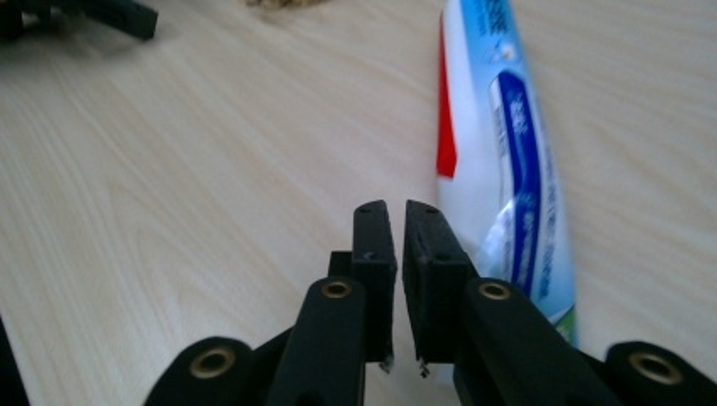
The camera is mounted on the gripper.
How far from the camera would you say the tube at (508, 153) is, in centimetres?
13.7
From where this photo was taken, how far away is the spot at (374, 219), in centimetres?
9.3
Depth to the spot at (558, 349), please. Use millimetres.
54
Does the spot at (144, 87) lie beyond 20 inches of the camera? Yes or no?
No
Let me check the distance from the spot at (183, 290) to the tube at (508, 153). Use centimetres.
14.8
